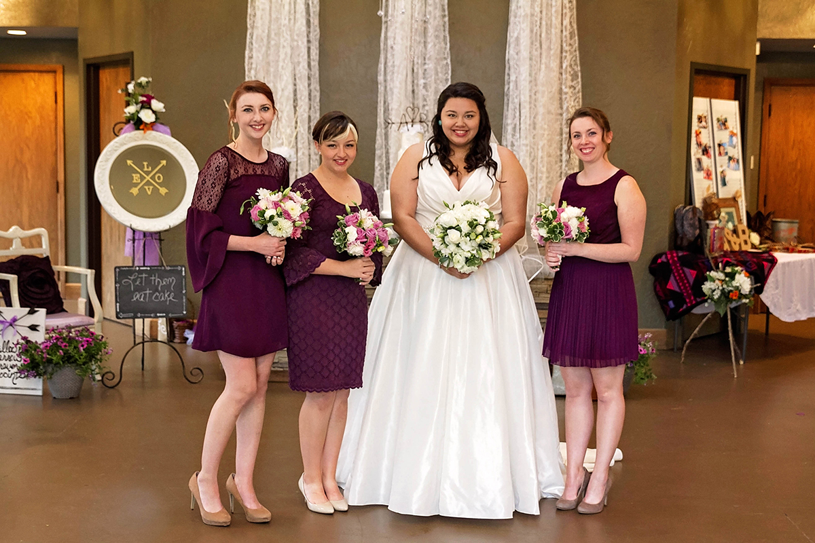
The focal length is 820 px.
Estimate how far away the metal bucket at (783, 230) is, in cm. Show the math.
Edge pixels: (772, 230), (798, 230)
Real size ≈ 25.8 cm
Size in pixels = 798 - 772 = 26 px
Distance = focal length * real size / size in pixels = 820 * 25.8 / 26 = 813.7 cm
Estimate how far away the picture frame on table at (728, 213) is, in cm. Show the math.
Edge pixels: (726, 197), (730, 229)
Real size ≈ 29.5 cm
Size in pixels = sqrt((730 - 726)^2 + (229 - 197)^2) = 32 px
Distance = focal length * real size / size in pixels = 820 * 29.5 / 32 = 755.9 cm
